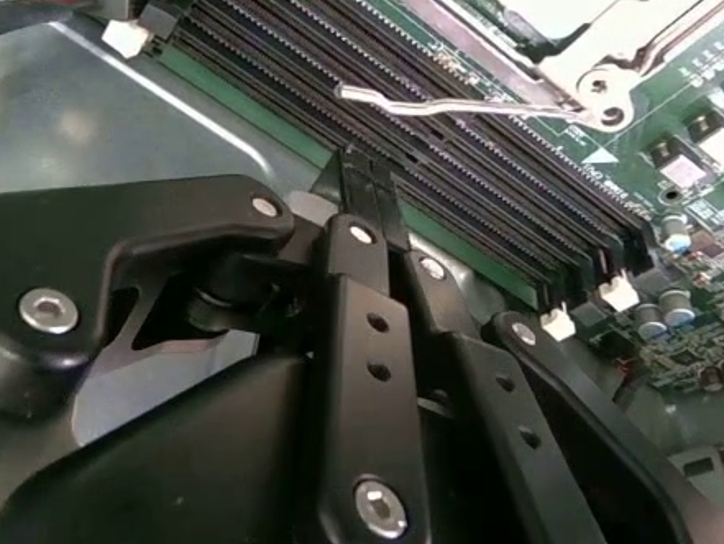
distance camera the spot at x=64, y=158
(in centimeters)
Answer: In camera coordinates, the spot at x=64, y=158 has a depth of 13.4 cm.
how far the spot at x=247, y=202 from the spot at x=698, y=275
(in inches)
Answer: The direct distance between the spot at x=247, y=202 and the spot at x=698, y=275 works out to 5.9 in.
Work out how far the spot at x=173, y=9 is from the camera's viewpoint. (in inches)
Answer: Relative to the camera, the spot at x=173, y=9 sits at a depth of 5.3 in.
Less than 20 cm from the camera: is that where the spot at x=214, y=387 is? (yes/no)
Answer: Yes
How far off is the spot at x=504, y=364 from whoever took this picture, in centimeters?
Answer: Measured from the camera, the spot at x=504, y=364 is 10.3 cm away.
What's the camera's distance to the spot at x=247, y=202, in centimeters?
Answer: The spot at x=247, y=202 sits 11.0 cm from the camera.
